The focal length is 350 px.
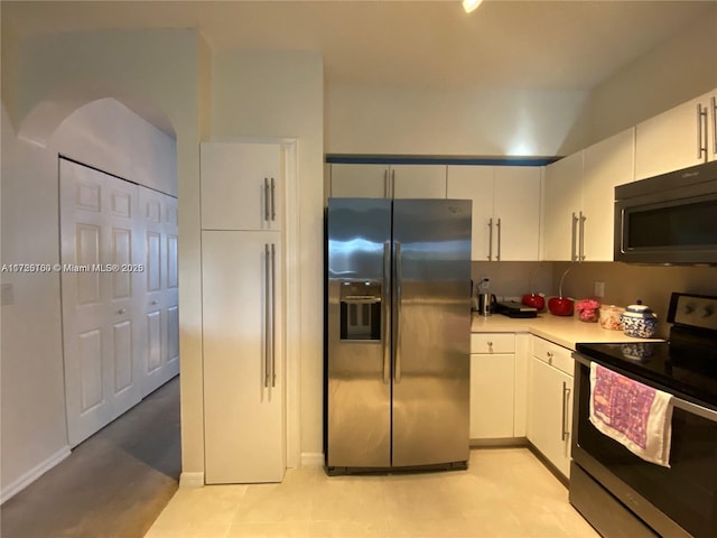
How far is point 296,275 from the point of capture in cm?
223

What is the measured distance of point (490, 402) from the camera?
2.40 meters

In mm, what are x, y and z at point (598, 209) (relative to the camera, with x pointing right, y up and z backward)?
(1492, 372, -2150)

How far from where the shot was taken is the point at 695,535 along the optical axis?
1.29 metres

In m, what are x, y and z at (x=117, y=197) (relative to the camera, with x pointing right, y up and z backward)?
(-2.00, 0.59, -2.87)

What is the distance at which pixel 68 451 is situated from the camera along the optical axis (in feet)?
7.81

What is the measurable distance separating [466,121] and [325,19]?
4.30 ft

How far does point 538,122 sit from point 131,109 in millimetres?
3355

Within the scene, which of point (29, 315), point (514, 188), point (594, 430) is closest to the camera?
point (594, 430)

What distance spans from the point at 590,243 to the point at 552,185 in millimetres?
616

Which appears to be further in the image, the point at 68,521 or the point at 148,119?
the point at 148,119

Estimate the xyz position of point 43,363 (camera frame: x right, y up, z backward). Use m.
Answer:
(-2.00, -0.60, -2.20)

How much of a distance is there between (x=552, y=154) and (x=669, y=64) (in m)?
0.80

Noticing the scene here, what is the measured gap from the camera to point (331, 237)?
2.09m

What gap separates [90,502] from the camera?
1938 millimetres

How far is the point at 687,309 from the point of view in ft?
6.05

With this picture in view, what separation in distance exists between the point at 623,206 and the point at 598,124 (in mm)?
1166

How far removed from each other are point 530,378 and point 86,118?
365cm

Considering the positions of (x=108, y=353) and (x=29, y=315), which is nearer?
(x=29, y=315)

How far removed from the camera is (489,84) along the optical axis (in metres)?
2.60

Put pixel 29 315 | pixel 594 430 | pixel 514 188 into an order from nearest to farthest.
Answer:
pixel 594 430 → pixel 29 315 → pixel 514 188

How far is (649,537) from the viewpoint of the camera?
1.46 m

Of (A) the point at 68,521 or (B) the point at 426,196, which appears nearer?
(A) the point at 68,521
